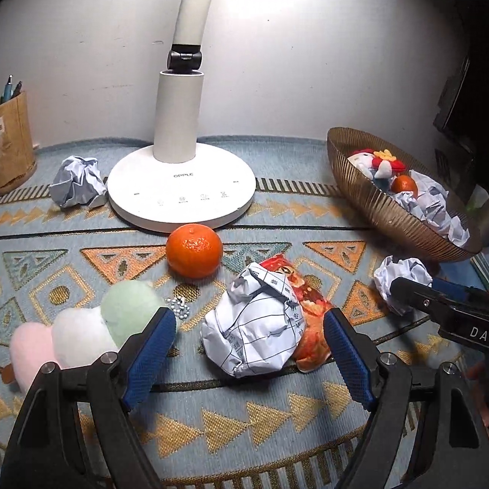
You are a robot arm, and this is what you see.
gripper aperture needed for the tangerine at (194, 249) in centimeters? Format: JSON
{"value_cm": 3.9}

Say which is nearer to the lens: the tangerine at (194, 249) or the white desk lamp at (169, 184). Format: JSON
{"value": "tangerine"}

